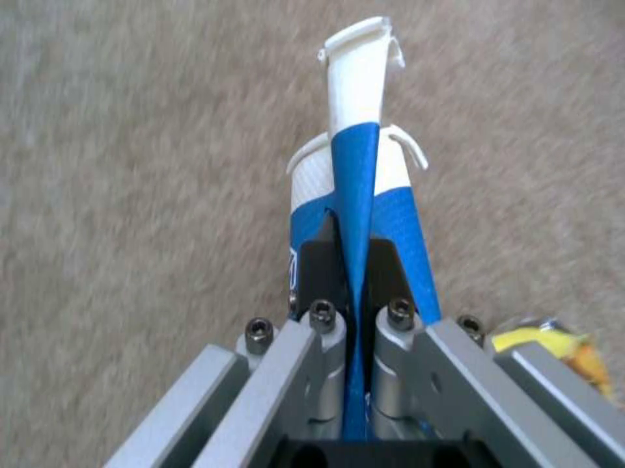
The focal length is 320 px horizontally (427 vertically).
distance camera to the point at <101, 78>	22 centimetres.
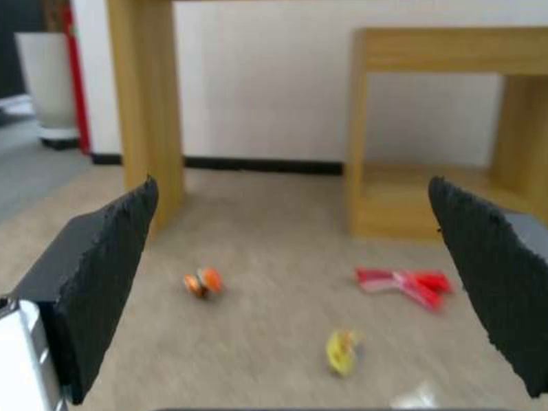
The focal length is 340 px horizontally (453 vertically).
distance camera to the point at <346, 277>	91 centimetres.
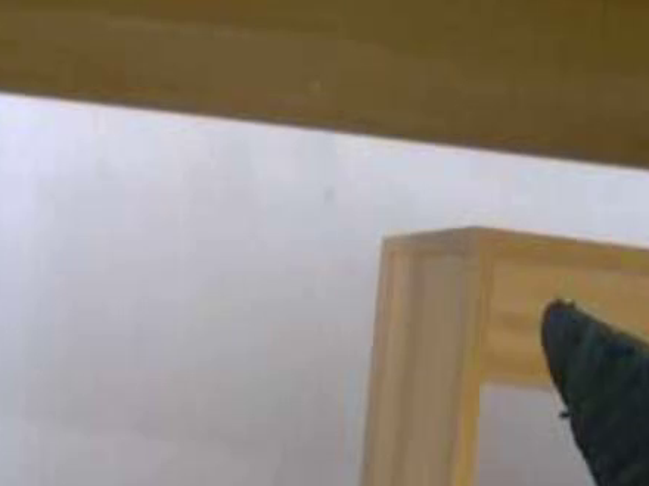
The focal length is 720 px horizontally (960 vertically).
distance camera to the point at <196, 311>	107 centimetres.
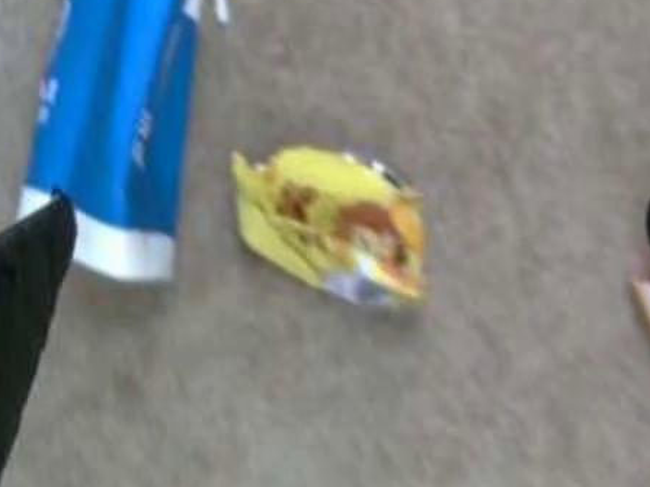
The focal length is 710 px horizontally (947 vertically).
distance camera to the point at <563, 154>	43 centimetres.
